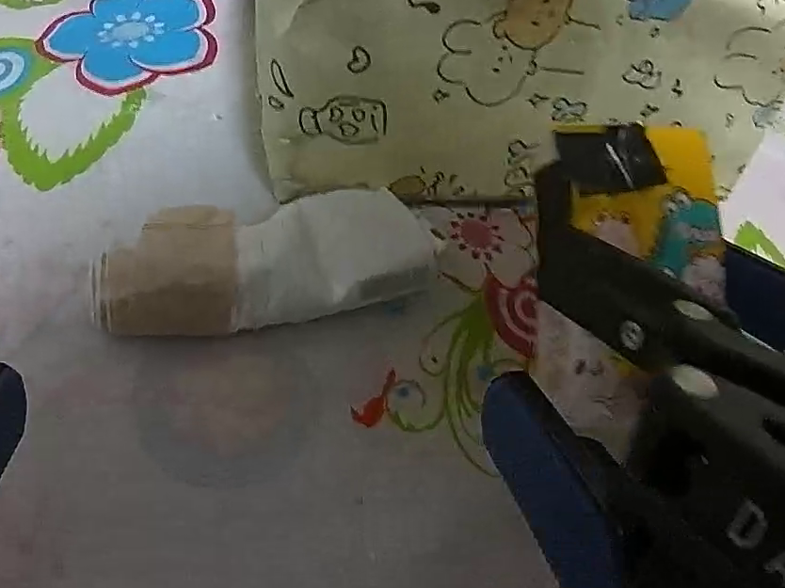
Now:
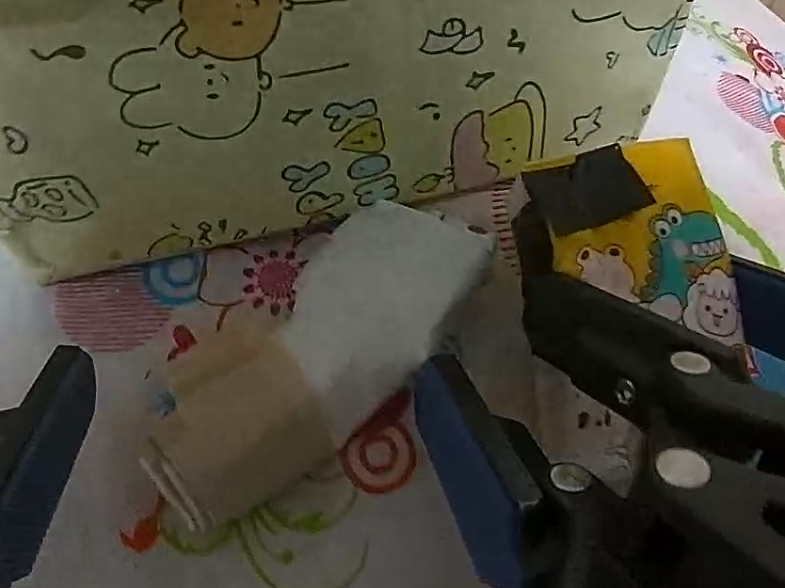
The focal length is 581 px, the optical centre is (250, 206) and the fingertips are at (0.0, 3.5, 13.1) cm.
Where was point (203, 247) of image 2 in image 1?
[424, 196]
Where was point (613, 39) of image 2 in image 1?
[733, 105]
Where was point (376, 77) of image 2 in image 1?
[592, 88]
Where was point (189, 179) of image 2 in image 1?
[451, 131]
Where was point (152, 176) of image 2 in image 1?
[430, 121]
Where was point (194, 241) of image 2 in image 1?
[425, 187]
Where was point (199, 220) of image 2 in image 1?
[438, 169]
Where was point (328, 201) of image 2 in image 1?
[527, 179]
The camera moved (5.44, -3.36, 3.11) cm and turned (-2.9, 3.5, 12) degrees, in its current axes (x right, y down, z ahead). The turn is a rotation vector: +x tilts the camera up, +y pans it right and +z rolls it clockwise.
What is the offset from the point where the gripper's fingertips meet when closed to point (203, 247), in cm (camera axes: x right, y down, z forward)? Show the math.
Match in image 1: (424, 196)
Lens distortion: small
With the camera's turn undone = (424, 196) rotated by (2.9, -3.5, -12) degrees = (378, 135)
Parallax in x = 378 − 203 = 175 px
Pixels from centre = 378 − 250 = 128 px
Depth = (focal length × move right − pixels from centre × move ahead) ÷ parallax = (581 × 5.44 − 128 × 3.11) ÷ 175 = (3160.64 − 398.08) ÷ 175 = 2762.56 ÷ 175 = 15.8 cm
Right of the camera = (x − centre x) × depth ÷ focal length = (203 − 250) × 15.8 ÷ 581 = -1.3 cm
Down from the camera = (y − centre y) × depth ÷ focal length = (247 − 206) × 15.8 ÷ 581 = 1.1 cm
From the fingertips = (right, down, depth) − fingertips = (-1.3, 1.1, 15.8) − (0.0, 3.5, 13.1) = (-1.3, -2.4, 2.7) cm
Between the fingers? no
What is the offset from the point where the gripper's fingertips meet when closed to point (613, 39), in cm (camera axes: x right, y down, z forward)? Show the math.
Match in image 1: (733, 105)
Lens distortion: too large to triangulate
Depth ≈ 12.5 cm
Right of the camera ≈ 9.4 cm
Down from the camera ≈ -4.4 cm
From the fingertips = (right, down, depth) − fingertips = (9.4, -4.4, 12.5) − (0.0, 3.5, 13.1) = (9.4, -7.9, -0.6) cm
Between the fingers? no
